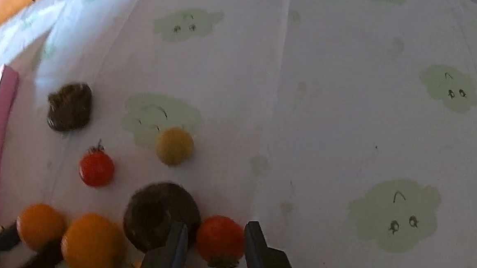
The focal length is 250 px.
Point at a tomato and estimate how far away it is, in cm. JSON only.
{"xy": [219, 238], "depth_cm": 12.2}
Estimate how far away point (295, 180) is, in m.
0.142
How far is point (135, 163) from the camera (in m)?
0.173
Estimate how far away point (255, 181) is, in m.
0.148
